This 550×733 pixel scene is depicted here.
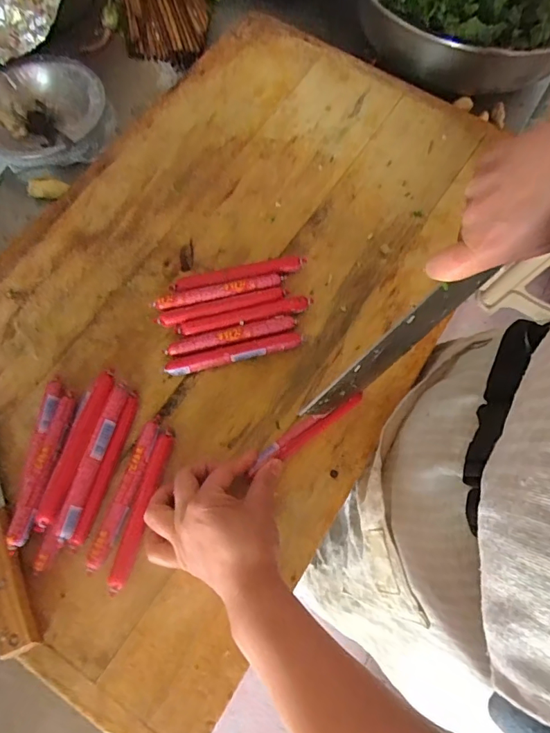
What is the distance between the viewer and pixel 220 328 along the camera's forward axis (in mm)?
474

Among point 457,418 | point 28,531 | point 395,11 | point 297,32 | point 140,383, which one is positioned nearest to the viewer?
point 457,418

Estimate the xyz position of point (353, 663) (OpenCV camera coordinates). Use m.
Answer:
(0.049, 0.187, 0.292)

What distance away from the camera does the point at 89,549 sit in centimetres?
39.6

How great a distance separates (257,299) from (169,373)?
0.384 feet

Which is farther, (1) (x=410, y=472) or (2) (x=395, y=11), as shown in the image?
(2) (x=395, y=11)

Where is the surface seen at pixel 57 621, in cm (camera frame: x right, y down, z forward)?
(-18.2, 21.4, 39.0)

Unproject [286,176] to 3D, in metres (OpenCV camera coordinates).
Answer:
(0.014, -0.234, 0.573)

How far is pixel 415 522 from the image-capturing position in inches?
13.17

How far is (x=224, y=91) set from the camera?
0.617 meters

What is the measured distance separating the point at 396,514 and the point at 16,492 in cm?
32.7

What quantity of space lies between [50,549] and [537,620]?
37.8cm

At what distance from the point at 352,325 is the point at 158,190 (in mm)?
279

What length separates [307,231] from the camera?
21.20 inches

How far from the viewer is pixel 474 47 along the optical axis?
55.6cm

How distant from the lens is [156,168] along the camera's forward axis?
56.0 centimetres

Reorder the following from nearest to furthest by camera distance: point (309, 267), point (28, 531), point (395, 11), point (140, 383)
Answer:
point (28, 531), point (140, 383), point (309, 267), point (395, 11)

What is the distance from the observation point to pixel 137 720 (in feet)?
1.189

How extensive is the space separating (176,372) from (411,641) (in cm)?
31.1

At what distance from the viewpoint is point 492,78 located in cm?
62.8

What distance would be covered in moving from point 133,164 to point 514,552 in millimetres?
565

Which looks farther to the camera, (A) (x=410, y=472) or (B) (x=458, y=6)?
(B) (x=458, y=6)
